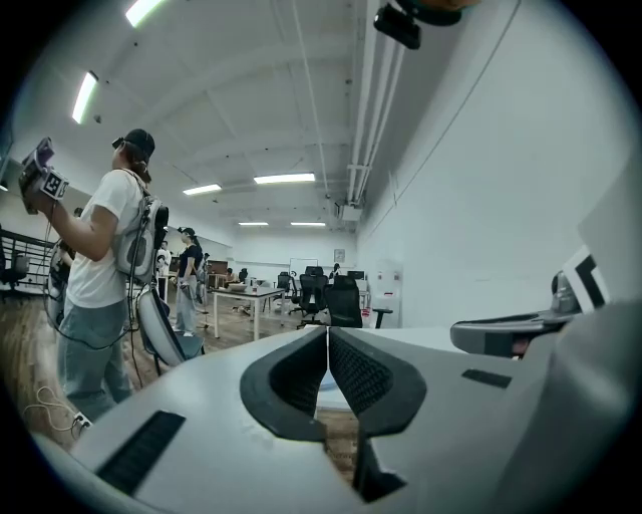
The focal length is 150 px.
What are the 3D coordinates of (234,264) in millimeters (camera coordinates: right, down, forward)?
(-3300, 356, 5061)

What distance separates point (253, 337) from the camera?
2108mm

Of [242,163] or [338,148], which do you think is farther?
[242,163]

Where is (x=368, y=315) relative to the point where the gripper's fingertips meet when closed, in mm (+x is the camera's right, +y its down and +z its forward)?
(679, 896, 2106)

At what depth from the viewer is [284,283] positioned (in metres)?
5.29

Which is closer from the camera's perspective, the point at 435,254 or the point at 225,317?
the point at 435,254

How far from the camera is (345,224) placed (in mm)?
4920

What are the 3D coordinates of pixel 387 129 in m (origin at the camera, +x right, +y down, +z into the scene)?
(1.037, -2.070, 1.959)

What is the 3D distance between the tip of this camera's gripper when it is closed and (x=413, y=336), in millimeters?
858

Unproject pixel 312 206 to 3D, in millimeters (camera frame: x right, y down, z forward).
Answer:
(-396, -1604, 4855)

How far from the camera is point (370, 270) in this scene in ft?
11.16

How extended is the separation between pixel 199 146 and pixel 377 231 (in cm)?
435.5

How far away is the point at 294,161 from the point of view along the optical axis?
9.969ft

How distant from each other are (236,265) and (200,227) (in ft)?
6.15

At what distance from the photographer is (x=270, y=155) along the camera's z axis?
2864 millimetres

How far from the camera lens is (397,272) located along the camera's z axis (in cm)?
175.8

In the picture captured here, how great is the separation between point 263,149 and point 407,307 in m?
3.77

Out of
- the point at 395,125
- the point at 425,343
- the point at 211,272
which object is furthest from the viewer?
the point at 211,272

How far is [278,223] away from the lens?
5.08m

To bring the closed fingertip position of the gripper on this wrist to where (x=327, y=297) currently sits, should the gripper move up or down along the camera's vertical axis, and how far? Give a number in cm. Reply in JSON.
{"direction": "down", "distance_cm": 41.4}

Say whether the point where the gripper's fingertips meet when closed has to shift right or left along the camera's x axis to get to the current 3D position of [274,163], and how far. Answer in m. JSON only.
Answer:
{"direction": "left", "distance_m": 1.170}

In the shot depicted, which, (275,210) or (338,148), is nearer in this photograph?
(338,148)

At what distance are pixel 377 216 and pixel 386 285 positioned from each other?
1675 millimetres

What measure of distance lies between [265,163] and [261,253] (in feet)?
9.80

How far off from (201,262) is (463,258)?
2.96 m

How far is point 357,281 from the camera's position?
348.7 centimetres

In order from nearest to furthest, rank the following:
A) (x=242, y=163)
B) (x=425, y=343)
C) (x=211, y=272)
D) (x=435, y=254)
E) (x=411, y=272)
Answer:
1. (x=425, y=343)
2. (x=435, y=254)
3. (x=411, y=272)
4. (x=242, y=163)
5. (x=211, y=272)
